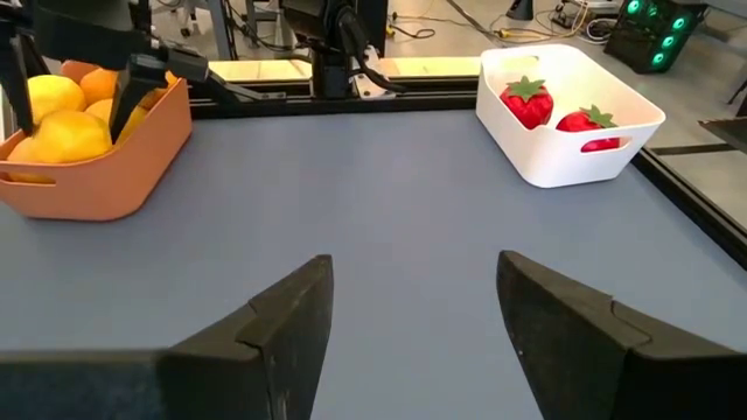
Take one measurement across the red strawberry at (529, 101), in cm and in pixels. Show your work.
Actual size ~ 4.9 cm
Endpoints: (511, 110), (548, 93)
Size in the image = sqrt((548 - 511)**2 + (110 - 93)**2) = 41 px
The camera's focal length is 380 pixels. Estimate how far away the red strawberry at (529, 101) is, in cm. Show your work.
Distance = focal length * actual size / size in the image = 380 * 4.9 / 41 = 45.4 cm
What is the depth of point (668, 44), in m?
2.71
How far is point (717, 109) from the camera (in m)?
2.44
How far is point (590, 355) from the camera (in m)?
0.07
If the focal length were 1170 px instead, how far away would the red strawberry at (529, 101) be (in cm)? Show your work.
Distance = focal length * actual size / size in the image = 1170 * 4.9 / 41 = 139.8 cm
